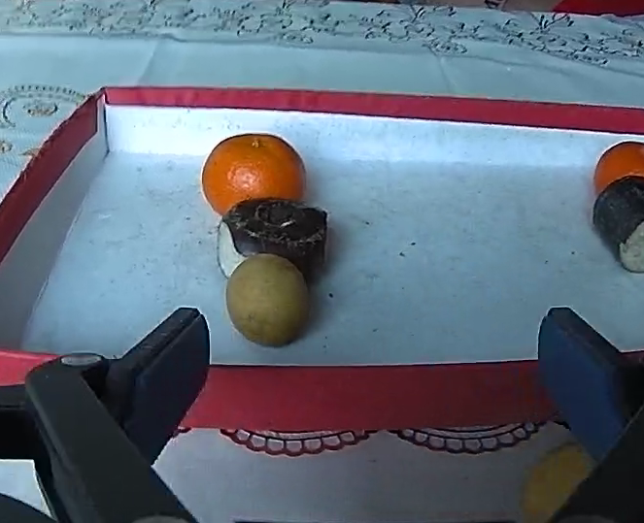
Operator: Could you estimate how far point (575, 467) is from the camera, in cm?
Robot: 17.6 cm
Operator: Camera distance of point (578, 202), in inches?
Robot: 13.1 in
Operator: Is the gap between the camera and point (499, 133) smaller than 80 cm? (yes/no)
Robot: yes
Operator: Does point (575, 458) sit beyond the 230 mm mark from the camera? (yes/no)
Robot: no
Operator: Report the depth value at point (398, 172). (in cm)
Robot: 35.1 cm
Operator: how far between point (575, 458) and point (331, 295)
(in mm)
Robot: 118 mm
